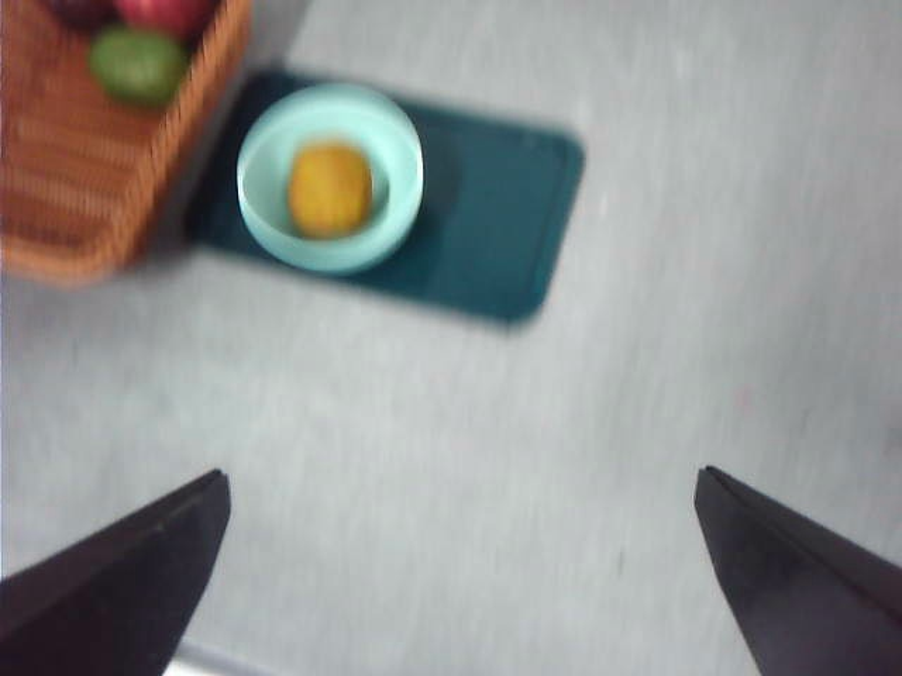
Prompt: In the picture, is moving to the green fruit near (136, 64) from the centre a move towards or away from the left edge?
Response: towards

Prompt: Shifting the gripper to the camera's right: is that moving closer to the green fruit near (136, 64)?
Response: no

